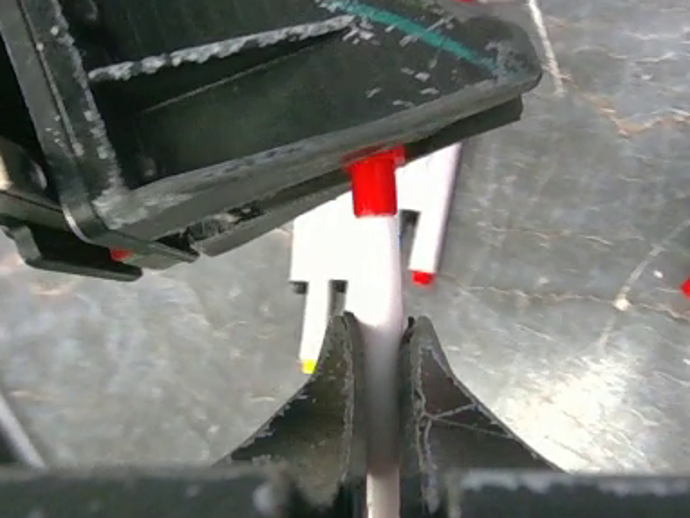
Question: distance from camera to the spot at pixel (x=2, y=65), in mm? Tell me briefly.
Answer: The spot at pixel (x=2, y=65) sits 125 mm from the camera.

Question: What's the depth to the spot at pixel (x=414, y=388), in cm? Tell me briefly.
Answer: The camera sees the spot at pixel (x=414, y=388) at a depth of 10.2 cm.

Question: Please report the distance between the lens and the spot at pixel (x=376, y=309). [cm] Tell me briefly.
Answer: The distance from the camera to the spot at pixel (x=376, y=309) is 13.8 cm.

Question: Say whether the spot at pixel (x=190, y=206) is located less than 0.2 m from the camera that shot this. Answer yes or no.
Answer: Yes.

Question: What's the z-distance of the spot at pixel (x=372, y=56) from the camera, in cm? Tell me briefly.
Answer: The camera is separated from the spot at pixel (x=372, y=56) by 12.9 cm.

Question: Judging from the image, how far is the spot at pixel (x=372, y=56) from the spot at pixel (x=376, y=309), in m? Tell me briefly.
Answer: Between the spot at pixel (x=372, y=56) and the spot at pixel (x=376, y=309), the distance is 0.048 m.

